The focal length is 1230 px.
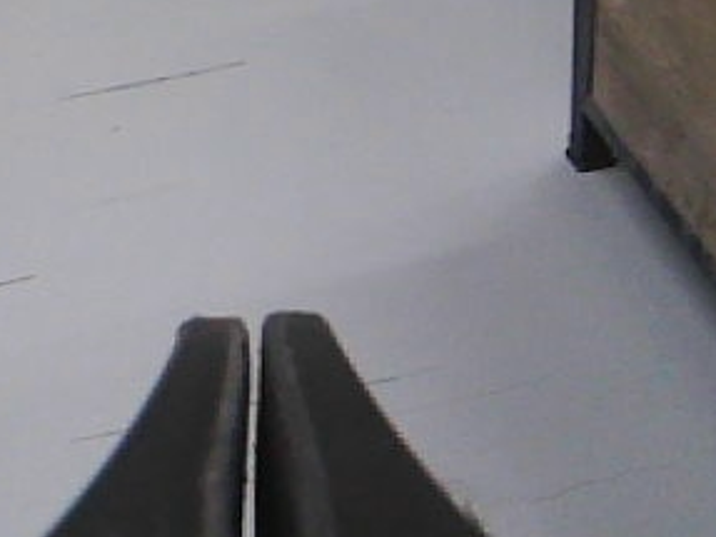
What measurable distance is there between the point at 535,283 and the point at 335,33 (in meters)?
0.66

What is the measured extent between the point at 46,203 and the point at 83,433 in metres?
0.43

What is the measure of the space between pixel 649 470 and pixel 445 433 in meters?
0.20

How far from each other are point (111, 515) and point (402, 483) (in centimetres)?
2.1

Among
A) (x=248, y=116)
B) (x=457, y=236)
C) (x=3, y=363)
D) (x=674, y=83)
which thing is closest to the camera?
(x=674, y=83)

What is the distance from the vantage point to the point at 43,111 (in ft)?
6.08

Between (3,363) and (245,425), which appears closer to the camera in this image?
(245,425)

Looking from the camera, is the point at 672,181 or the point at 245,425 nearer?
the point at 245,425

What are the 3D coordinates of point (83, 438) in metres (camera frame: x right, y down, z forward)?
(-0.298, 0.184, 1.353)

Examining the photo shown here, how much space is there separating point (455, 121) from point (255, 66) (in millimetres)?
352

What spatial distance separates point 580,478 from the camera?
1.27m

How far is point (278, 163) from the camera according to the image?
169.4 centimetres

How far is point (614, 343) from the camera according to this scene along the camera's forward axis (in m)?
1.40

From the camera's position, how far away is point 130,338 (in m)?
1.46

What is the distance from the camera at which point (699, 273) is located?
1.47 meters

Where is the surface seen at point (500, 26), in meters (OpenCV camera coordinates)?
(0.222, -0.376, 1.915)

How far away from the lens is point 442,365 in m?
1.39

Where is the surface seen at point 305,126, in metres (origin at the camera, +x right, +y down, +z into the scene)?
(-0.075, -0.202, 1.761)

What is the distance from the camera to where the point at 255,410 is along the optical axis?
106 millimetres

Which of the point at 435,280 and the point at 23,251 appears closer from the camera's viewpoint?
the point at 435,280

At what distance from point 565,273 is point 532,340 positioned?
118 mm

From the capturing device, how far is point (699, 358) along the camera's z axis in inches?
54.09

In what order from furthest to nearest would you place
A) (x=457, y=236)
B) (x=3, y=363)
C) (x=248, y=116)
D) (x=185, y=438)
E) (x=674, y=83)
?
1. (x=248, y=116)
2. (x=457, y=236)
3. (x=3, y=363)
4. (x=674, y=83)
5. (x=185, y=438)
